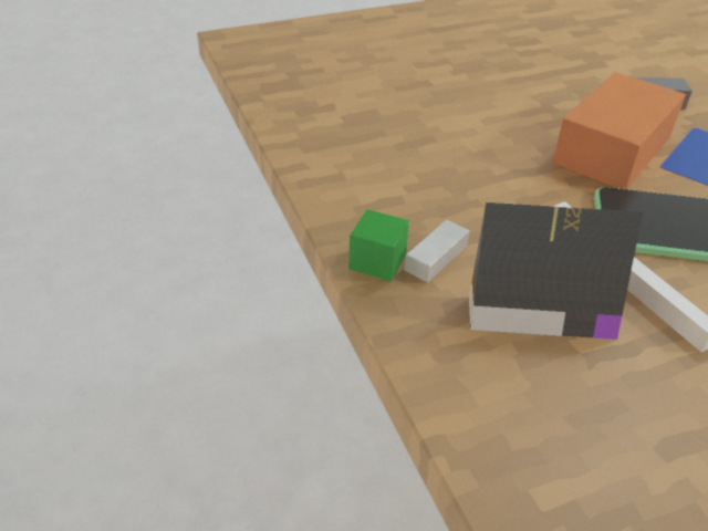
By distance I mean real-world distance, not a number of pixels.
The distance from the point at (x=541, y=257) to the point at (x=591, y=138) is 7.2 inches.
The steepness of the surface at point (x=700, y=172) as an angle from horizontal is 0 deg.
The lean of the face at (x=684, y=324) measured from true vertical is 0 deg.
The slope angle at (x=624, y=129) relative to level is 0 deg.
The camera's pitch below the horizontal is 42 deg.
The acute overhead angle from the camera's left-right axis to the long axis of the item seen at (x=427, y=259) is 51 deg.
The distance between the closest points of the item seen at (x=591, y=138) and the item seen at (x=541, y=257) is 5.6 inches.
